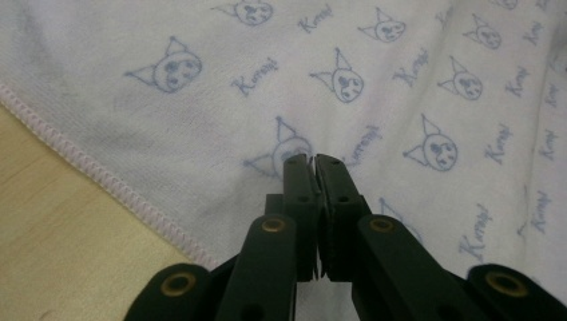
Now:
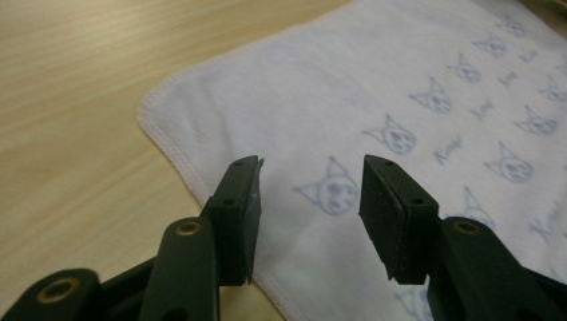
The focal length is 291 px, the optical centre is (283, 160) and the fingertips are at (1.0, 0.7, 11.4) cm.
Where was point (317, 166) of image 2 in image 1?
[155, 48]
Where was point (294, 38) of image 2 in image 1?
out of view
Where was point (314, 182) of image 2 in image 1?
[151, 64]
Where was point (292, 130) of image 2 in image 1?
[124, 15]
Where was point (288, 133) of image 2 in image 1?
[119, 19]
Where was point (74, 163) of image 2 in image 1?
out of view
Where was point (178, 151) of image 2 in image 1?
out of view
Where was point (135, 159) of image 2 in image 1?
out of view
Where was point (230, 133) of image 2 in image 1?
[41, 24]
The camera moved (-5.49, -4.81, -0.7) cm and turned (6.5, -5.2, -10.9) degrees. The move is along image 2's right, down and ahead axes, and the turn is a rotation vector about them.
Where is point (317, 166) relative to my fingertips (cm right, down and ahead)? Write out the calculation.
Match in image 1: (155, 48)
Lens distortion: small
Without the rotation = (155, 48) rotated by (-6.5, 5.2, 10.9) degrees = (208, 69)
Shift in x = 208 - 317 = -109 px
Pixels from centre = 208 - 283 = -75 px
Depth = (focal length * move right - pixels from centre * move ahead) / shift = (291 * (-5.49) - (-75) * (-0.7)) / (-109) = (-1597.59 - 52.5) / (-109) = -1650.09 / (-109) = 15.1 cm
Right of the camera = (x - centre x) * depth / focal length = (317 - 283) * 15.1 / 291 = 1.8 cm
Down from the camera = (y - centre y) * depth / focal length = (166 - 160) * 15.1 / 291 = 0.3 cm
Offset = (right, down, depth) - fingertips = (1.8, 0.3, 15.1) - (1.0, 0.7, 11.4) = (0.8, -0.4, 3.7) cm
Between the fingers? no
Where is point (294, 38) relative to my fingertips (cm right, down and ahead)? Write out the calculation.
Match in image 1: out of view, so can't triangulate
Estimated depth ≈ 19.4 cm
Right of the camera = (x - centre x) * depth / focal length = (294 - 283) * 19.4 / 291 = 0.7 cm
Down from the camera = (y - centre y) * depth / focal length = (38 - 160) * 19.4 / 291 = -8.1 cm
Offset = (right, down, depth) - fingertips = (0.7, -8.1, 19.4) - (1.0, 0.7, 11.4) = (-0.3, -8.8, 8.0) cm
Between the fingers? no
